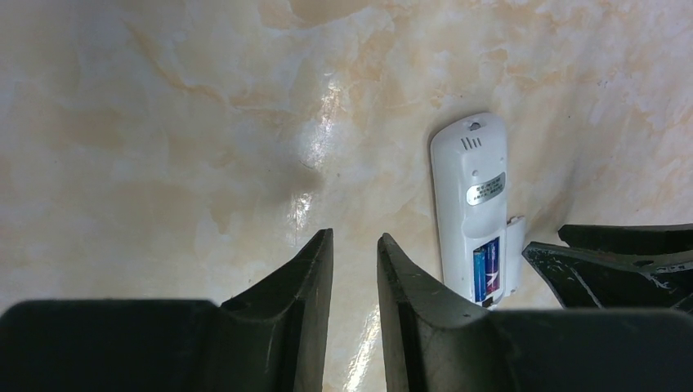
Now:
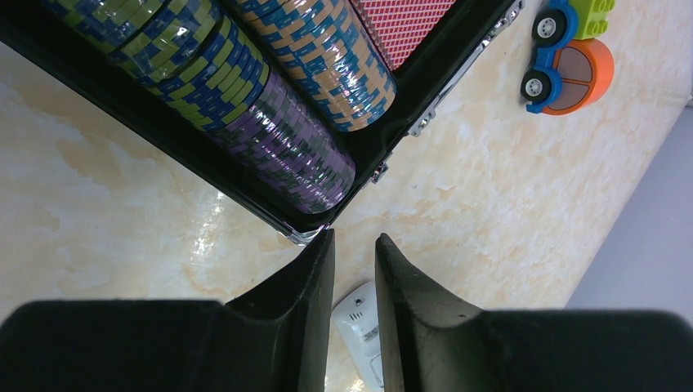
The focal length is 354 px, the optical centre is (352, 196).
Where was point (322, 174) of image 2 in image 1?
out of view
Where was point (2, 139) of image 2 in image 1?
out of view
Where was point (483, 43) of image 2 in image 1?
out of view
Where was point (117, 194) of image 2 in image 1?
out of view
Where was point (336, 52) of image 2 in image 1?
out of view
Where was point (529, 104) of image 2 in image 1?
out of view
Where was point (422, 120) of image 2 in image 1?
out of view
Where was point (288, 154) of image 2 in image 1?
out of view
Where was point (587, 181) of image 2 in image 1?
out of view
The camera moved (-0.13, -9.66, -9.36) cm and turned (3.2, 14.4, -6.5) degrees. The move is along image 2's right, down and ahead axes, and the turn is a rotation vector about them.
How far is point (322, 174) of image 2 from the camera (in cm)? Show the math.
Same point in image 1: out of view, so can't triangulate
Depth by eye ≈ 16.3 cm
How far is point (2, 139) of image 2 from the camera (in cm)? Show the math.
Same point in image 1: out of view, so can't triangulate
Depth by eye ≈ 12.8 cm
